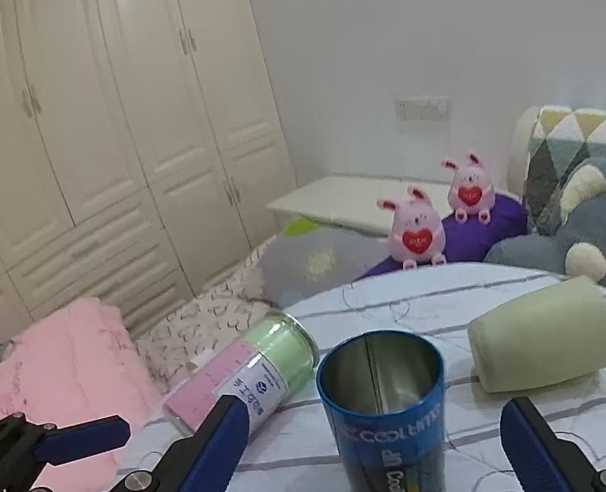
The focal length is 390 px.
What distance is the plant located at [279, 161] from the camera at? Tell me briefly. I don't see any plant in this image.
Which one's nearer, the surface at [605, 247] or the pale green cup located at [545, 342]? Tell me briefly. That's the pale green cup located at [545, 342].
